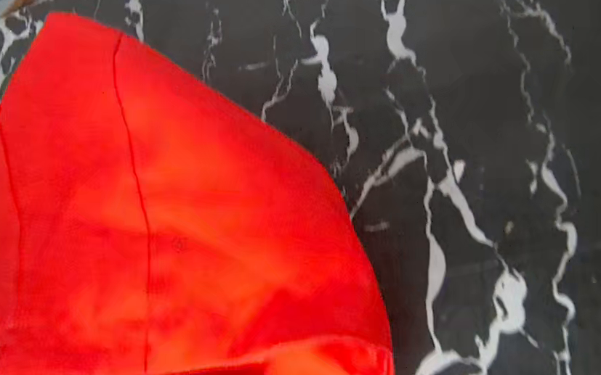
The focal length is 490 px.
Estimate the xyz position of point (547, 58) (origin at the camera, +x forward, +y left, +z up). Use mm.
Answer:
(181, -93, 45)

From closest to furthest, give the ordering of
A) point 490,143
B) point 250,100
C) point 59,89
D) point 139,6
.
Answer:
point 490,143 < point 59,89 < point 250,100 < point 139,6

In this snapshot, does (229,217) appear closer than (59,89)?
Yes

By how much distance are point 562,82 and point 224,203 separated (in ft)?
0.428

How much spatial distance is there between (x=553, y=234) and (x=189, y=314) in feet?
0.441

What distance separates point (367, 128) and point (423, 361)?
0.091 meters

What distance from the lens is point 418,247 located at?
188mm

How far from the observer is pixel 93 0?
28.2 centimetres

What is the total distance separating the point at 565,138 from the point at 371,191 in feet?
0.244

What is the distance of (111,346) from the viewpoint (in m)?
0.187

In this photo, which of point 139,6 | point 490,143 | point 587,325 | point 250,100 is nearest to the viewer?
point 587,325

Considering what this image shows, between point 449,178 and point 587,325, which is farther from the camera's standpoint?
point 449,178

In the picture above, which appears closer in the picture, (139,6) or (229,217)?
(229,217)

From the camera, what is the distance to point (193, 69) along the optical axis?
0.247 metres

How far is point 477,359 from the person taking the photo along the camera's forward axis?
0.561 ft

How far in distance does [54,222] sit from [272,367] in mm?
103

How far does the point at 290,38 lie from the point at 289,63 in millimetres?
11

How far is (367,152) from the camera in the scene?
204 mm

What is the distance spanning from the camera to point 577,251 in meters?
0.165

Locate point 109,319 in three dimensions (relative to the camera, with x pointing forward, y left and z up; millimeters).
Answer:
(189, 72, -48)

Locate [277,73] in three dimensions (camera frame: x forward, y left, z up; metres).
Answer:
(0.228, 0.010, 0.047)

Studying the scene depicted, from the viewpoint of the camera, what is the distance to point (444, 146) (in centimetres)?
19.1

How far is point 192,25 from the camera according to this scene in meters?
0.252
